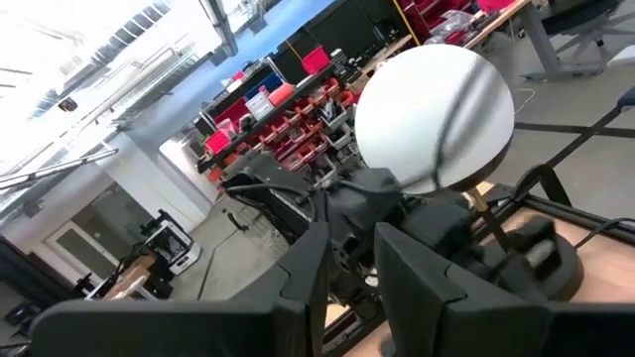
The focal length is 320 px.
Q1. The surface at (391, 258) closer than 10 centimeters to the lens? (Y/N)
A1. Y

Q2. Work out how far the surface at (177, 262) is from the camera's viewpoint. (Unit: cm) Just the number.
A2. 506

Q3. So how far away from us is the surface at (460, 103) in this picture, in cm? Just the number.
A3. 36

Q4. What's the depth to the surface at (140, 40), in cm? Just the number.
A4. 358

